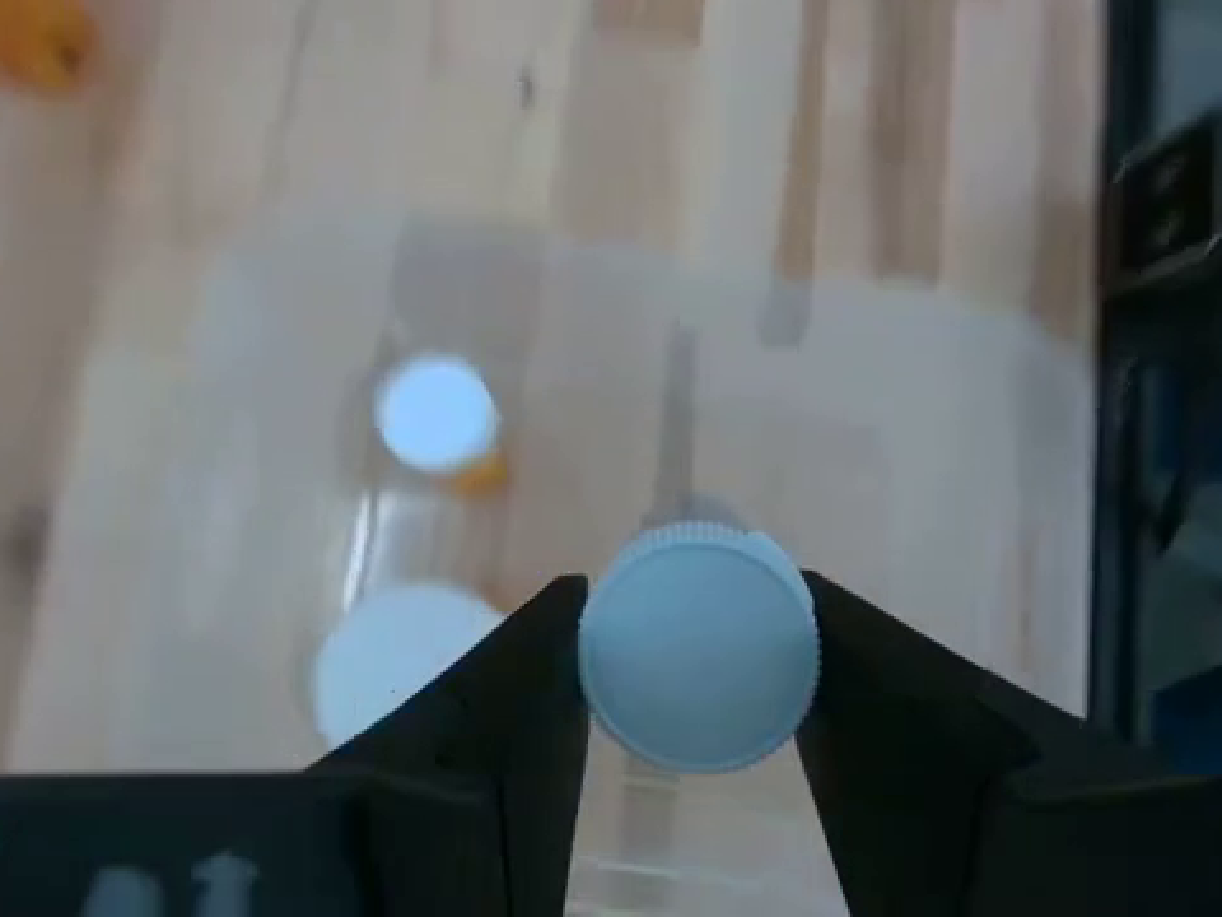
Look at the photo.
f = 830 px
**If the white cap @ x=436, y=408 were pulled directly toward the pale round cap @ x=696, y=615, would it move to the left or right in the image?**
Right

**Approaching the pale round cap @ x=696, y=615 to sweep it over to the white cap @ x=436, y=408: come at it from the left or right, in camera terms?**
Right

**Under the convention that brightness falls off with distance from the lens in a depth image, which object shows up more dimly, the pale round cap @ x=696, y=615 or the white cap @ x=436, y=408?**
The white cap

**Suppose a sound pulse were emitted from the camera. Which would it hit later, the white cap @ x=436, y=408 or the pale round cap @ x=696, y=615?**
The white cap

